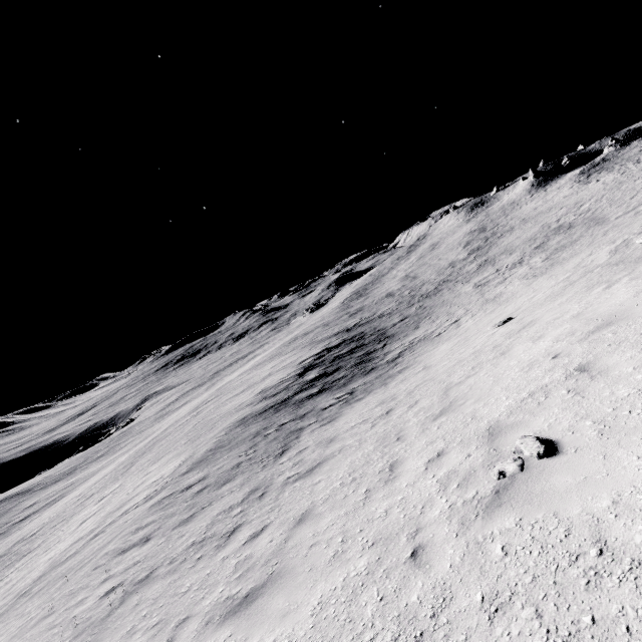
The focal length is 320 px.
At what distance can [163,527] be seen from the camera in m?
10.1

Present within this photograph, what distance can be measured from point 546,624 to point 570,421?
3109 millimetres

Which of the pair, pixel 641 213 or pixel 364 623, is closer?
pixel 364 623

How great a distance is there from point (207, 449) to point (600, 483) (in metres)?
16.4

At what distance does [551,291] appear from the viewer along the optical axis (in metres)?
15.1

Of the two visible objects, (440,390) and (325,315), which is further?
(325,315)

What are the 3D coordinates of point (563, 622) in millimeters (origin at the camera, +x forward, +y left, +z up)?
(2506, -1891, -2353)

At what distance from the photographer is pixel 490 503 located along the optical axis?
420 cm

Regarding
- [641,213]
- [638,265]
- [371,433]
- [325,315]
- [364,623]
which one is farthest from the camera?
[325,315]

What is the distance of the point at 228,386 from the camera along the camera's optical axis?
38.6m

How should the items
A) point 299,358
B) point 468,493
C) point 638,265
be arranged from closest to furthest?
1. point 468,493
2. point 638,265
3. point 299,358

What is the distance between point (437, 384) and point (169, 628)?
909 centimetres

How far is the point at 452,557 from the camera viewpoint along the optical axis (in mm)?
3730

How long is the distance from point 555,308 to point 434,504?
33.6 feet

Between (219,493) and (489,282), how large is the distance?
97.4 ft

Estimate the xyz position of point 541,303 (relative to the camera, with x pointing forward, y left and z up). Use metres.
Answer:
(13.93, -9.55, 0.76)

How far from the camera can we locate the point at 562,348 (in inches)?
304

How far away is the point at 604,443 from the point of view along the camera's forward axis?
13.1 ft

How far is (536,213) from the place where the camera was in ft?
172

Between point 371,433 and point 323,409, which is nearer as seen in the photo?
point 371,433

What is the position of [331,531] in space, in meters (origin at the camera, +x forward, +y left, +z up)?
(5.65, -0.19, -3.70)

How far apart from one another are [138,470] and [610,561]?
85.0 ft

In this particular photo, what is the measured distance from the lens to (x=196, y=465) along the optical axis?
14.8 m
